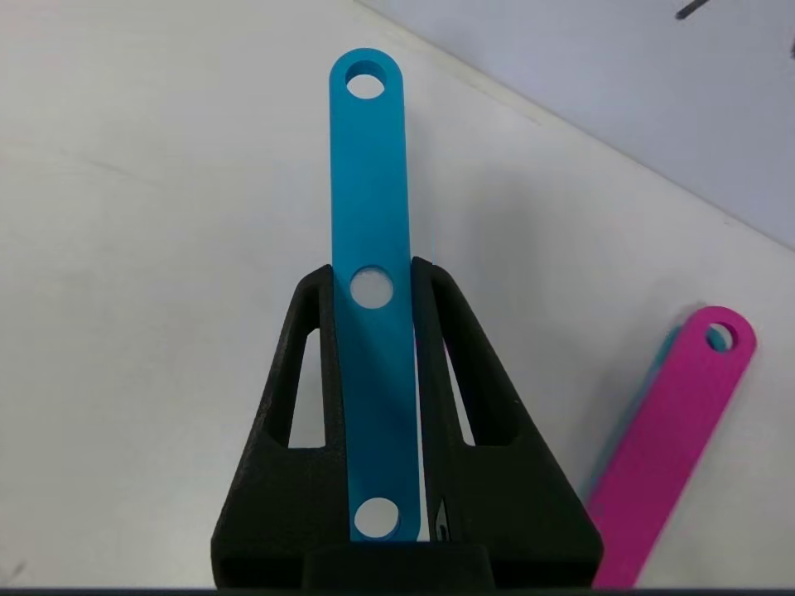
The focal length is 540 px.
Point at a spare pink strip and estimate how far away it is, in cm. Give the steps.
Position in the image: (674, 430)
Edges: (627, 429), (697, 465)
Span in the image = sqrt((697 - 627)^2 + (465 - 429)^2) = 79 px
True span ≈ 2.2 cm
Distance = focal length * true span / span in the image = 540 * 2.2 / 79 = 15.0 cm
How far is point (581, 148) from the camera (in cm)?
18.7
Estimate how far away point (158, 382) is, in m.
0.176
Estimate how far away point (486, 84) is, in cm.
19.3
